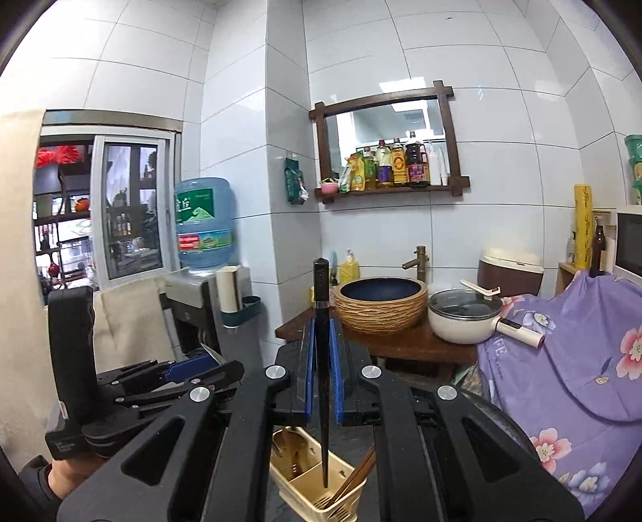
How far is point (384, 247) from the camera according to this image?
1.206 metres

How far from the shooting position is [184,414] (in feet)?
0.178

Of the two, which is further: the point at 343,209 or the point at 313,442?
the point at 343,209

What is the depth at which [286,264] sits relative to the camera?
1.097 m

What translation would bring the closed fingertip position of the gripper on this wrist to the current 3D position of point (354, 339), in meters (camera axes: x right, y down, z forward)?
(0.124, 0.258, 0.747)

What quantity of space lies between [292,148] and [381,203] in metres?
0.515

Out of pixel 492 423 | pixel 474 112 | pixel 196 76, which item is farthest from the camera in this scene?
pixel 196 76

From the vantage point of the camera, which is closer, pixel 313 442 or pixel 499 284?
pixel 313 442

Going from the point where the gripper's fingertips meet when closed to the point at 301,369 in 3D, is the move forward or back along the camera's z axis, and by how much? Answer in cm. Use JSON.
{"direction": "back", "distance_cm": 4.5}

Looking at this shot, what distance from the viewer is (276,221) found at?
3.392ft

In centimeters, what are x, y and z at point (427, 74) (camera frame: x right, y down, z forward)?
(55.0, -94.7, 91.3)

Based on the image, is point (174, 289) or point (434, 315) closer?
point (434, 315)

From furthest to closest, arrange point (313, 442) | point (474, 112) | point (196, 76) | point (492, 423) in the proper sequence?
point (196, 76), point (474, 112), point (313, 442), point (492, 423)

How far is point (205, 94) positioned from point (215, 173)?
558mm

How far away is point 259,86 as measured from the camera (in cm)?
92.0

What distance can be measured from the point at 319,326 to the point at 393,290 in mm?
1021

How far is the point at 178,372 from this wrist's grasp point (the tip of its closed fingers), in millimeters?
149

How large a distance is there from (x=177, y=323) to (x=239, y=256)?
462 mm

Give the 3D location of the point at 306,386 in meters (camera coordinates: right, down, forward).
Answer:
(-0.005, 0.044, 0.077)

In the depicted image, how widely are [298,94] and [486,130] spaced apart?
992 millimetres

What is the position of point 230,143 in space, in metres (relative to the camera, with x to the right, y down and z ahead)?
(-0.436, -0.561, 1.050)

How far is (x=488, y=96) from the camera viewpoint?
2.606 ft

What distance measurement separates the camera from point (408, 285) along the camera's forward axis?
1042 mm

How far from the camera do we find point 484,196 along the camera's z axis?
930 millimetres

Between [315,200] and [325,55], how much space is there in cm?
94.9

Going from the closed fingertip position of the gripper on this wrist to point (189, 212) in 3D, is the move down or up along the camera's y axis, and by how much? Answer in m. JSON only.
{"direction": "up", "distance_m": 0.228}

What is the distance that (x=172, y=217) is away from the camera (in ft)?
3.570
